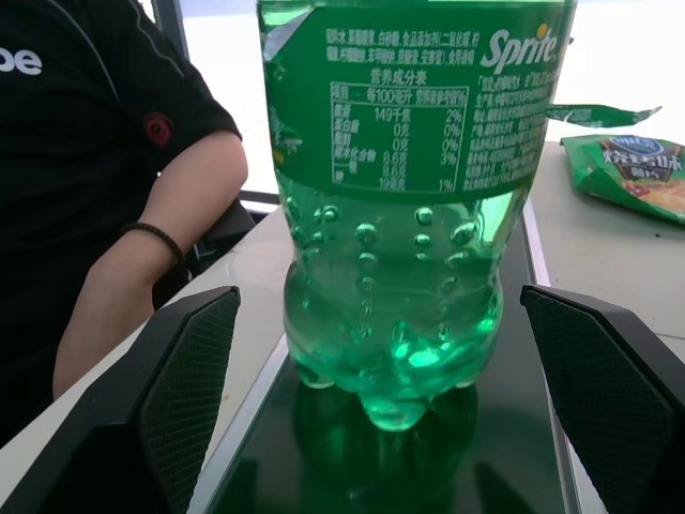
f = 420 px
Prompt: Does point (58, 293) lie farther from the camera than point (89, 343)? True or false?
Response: True

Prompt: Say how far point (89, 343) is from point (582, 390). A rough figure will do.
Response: Estimated: 39 centimeters.

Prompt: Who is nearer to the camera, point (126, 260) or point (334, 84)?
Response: Point (334, 84) is the nearer one.

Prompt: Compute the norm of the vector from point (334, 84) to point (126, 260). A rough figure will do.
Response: About 37 centimeters, straight-line.

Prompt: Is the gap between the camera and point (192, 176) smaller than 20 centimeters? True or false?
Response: False

